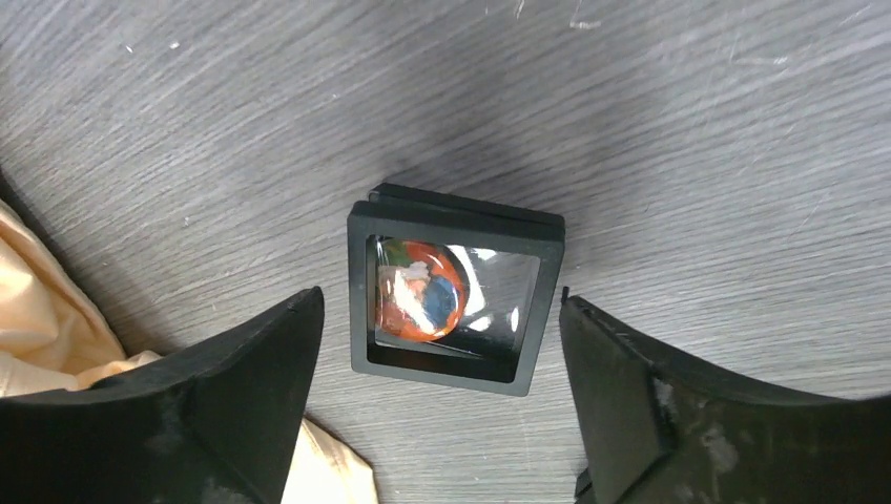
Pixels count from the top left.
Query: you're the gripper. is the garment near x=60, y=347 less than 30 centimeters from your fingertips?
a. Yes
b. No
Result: a.
